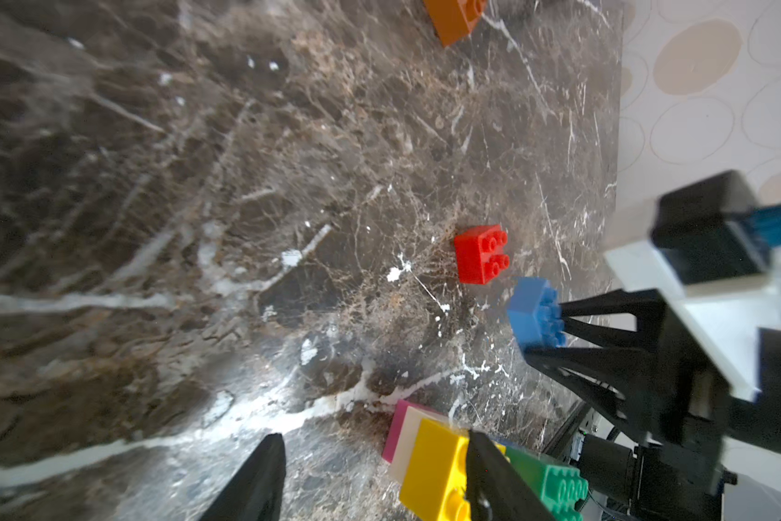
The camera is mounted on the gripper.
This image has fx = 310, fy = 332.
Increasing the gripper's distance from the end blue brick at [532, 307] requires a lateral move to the left.
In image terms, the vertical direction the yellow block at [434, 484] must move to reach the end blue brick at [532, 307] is up.
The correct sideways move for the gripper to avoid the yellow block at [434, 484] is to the left.
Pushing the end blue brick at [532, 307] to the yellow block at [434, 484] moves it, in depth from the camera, closer
